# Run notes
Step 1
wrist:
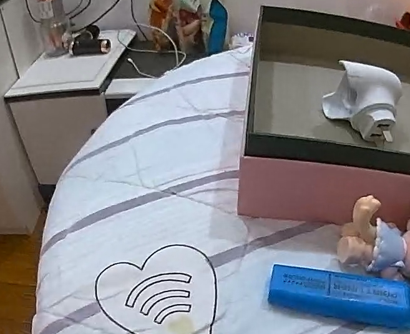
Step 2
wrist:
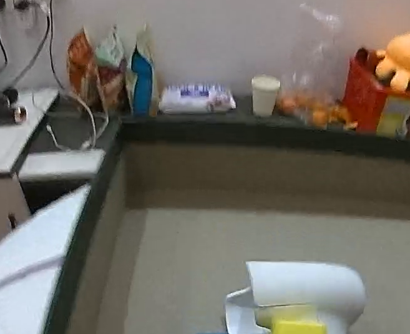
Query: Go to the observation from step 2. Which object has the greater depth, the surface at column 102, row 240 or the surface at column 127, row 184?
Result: The surface at column 127, row 184.
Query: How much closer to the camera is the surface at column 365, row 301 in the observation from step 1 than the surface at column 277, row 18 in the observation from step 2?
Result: 0.813 m.
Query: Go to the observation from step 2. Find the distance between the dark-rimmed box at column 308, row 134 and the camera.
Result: About 0.237 m.
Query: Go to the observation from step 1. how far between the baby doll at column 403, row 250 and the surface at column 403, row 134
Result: About 0.147 m.
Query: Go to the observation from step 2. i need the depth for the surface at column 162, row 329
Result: About 0.180 m.
